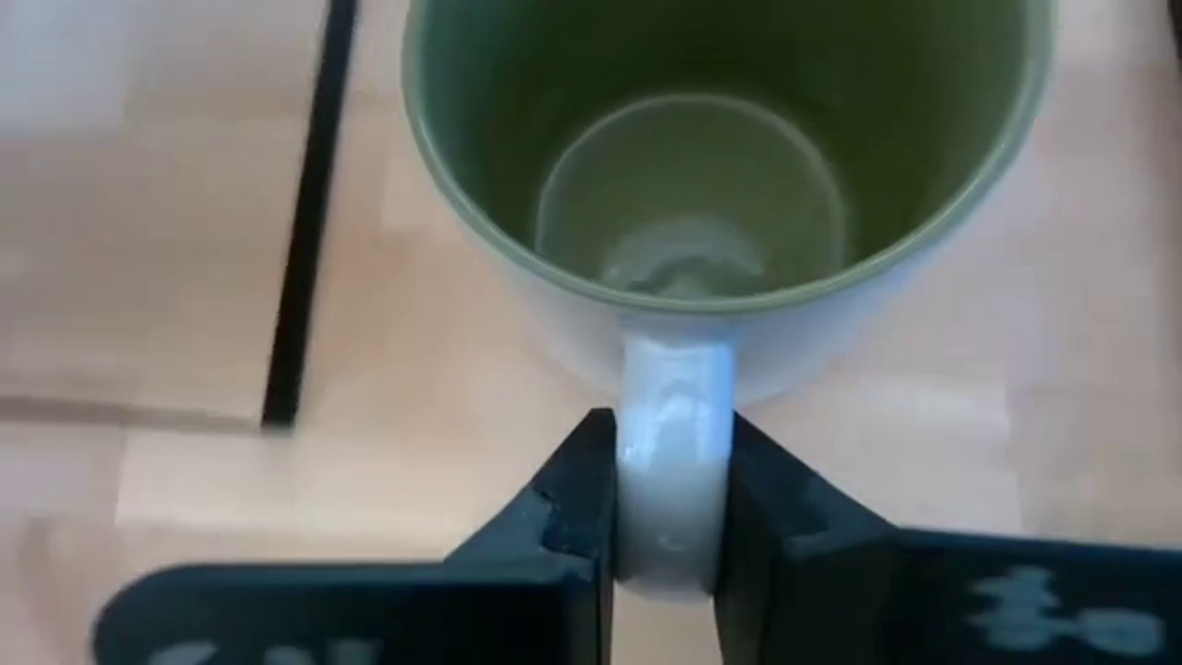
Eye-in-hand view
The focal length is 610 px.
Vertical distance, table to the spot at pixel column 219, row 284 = 0 centimetres
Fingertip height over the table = 6 centimetres
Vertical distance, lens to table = 17 centimetres
